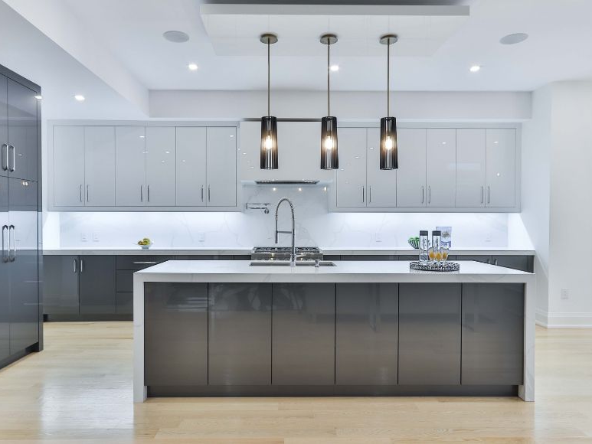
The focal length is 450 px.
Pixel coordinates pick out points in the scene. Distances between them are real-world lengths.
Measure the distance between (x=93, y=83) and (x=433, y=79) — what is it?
3.42m

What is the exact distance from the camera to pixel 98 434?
248 cm

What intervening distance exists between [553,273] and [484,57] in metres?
2.52

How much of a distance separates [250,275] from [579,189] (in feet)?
13.4

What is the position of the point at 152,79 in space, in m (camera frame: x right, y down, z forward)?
(-1.54, -1.53, 4.85)

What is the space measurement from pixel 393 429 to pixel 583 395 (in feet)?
4.85

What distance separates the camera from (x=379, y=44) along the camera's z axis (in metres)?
3.33

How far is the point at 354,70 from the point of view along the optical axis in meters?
4.58

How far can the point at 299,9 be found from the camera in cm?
290

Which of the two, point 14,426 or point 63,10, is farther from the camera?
point 63,10

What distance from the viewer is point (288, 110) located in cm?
538

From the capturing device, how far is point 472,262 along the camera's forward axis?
3.61m

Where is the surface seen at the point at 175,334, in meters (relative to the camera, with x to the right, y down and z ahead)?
(-0.79, 0.74, 2.98)

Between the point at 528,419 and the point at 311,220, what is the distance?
366cm

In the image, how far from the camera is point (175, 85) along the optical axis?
200 inches

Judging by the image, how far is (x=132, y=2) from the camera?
10.1 ft

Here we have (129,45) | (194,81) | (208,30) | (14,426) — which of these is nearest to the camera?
(14,426)

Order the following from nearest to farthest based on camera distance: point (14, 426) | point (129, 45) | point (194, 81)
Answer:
point (14, 426), point (129, 45), point (194, 81)

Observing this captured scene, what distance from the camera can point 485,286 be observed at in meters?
3.02

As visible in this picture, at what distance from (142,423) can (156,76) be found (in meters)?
3.48

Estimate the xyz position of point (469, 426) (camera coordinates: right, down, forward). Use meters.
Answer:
(0.99, 1.17, 2.63)

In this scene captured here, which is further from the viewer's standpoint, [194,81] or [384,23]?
[194,81]

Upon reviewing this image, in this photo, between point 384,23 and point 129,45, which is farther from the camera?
point 129,45
